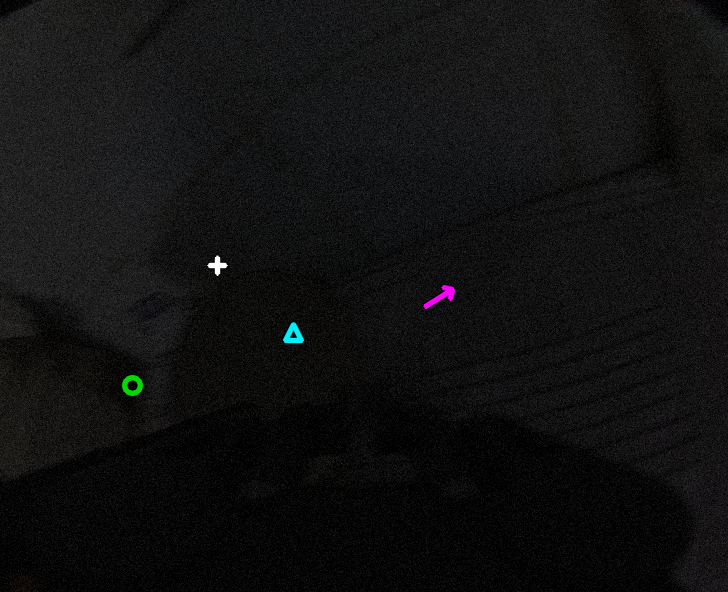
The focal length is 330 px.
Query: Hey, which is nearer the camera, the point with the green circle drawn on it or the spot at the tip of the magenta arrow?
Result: spot at the tip of the magenta arrow
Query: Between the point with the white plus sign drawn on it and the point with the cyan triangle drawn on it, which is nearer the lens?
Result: point with the cyan triangle drawn on it
